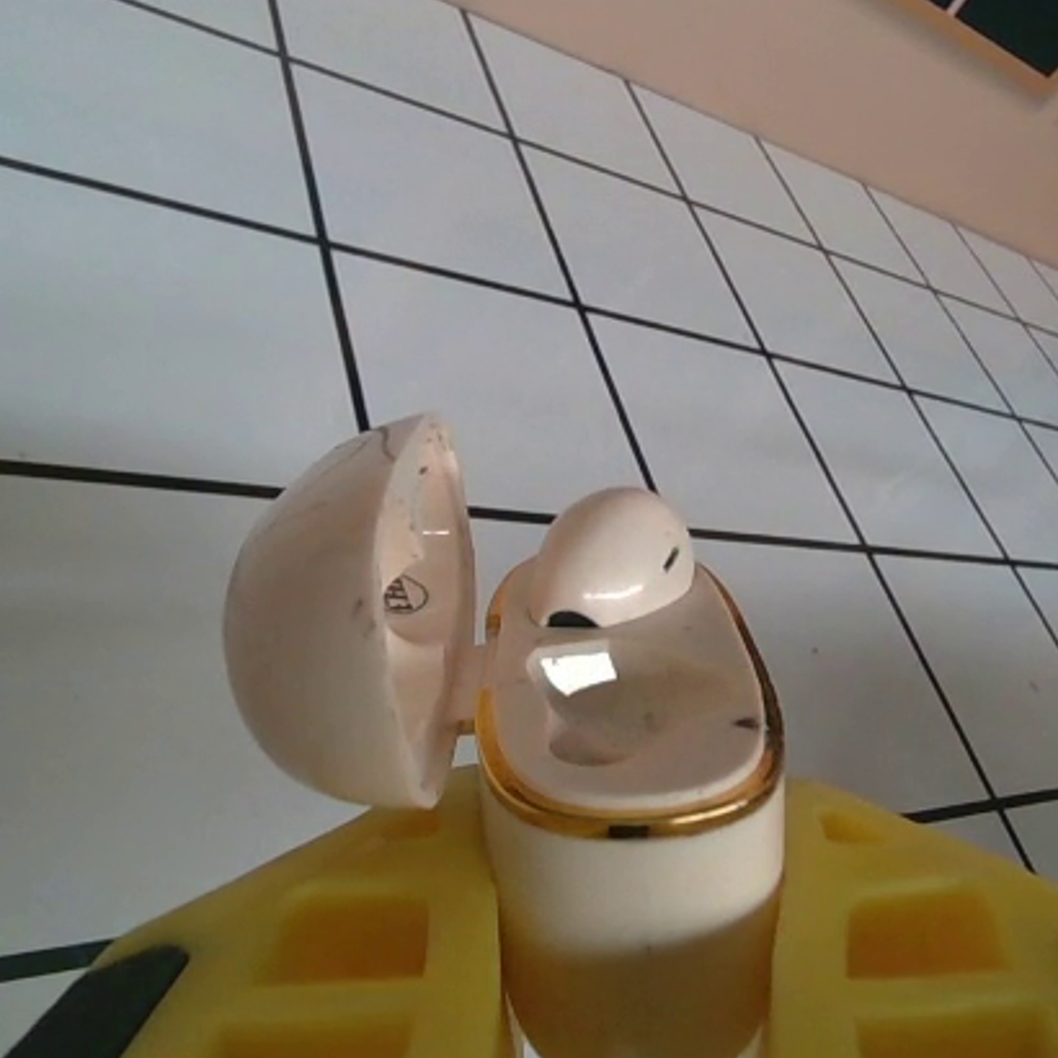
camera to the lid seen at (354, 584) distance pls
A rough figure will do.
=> approx. 65 millimetres
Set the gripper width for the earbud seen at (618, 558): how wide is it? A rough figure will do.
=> approx. 14 millimetres
